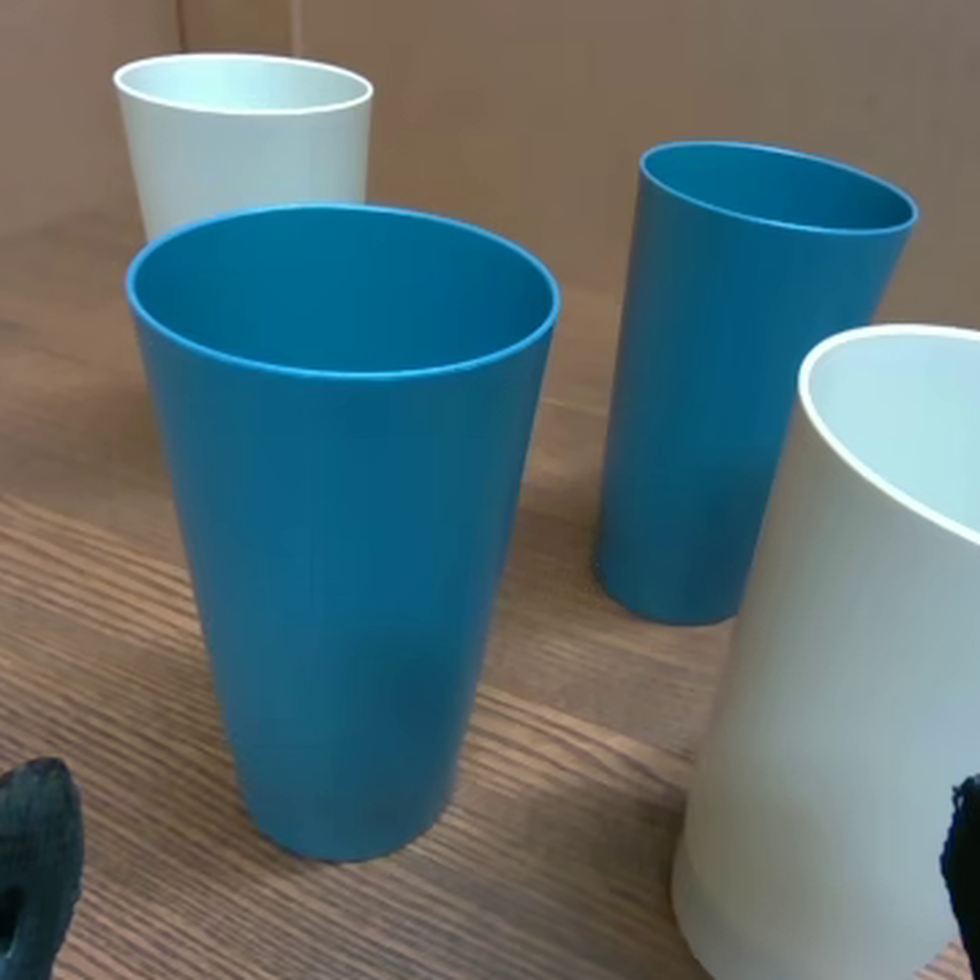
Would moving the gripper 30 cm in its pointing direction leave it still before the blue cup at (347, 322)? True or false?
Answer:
false
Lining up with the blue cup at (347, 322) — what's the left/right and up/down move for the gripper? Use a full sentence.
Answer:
The horizontal and vertical correction to target the blue cup at (347, 322) is 4.7 cm to the left and 0.9 cm up.
